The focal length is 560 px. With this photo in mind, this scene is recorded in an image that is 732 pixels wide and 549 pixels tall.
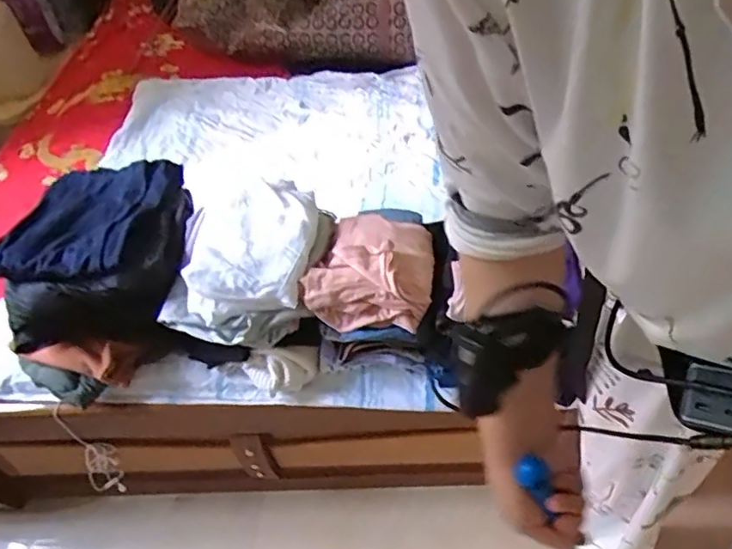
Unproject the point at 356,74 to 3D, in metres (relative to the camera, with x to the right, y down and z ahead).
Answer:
(-0.021, -0.546, 1.591)

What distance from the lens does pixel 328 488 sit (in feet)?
4.123

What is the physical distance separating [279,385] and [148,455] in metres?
0.380

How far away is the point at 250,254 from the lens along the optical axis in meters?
0.908

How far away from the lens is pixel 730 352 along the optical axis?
347 mm

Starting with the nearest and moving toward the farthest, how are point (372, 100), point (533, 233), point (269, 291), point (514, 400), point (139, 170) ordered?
point (533, 233)
point (514, 400)
point (269, 291)
point (139, 170)
point (372, 100)

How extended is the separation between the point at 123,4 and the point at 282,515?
1.642 metres

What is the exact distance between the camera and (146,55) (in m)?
1.763

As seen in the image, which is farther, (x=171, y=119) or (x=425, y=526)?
(x=171, y=119)

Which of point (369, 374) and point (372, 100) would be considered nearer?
point (369, 374)

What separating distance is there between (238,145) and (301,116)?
18.3 centimetres

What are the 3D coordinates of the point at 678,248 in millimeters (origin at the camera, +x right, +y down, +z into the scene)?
(153, -13, 266)

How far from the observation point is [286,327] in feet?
3.066

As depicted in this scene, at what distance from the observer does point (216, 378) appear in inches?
39.33

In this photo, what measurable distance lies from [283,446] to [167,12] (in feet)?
4.642

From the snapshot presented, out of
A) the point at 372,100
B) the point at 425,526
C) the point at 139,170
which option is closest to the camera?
the point at 139,170

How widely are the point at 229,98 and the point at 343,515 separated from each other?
113.1 cm

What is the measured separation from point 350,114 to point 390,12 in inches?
11.23

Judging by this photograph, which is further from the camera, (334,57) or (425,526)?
(334,57)

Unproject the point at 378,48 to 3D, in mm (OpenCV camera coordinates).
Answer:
(37, -607, 1567)

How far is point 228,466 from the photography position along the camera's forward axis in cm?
116.6

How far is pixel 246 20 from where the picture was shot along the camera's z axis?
157.5 cm

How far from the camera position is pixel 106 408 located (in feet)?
3.295
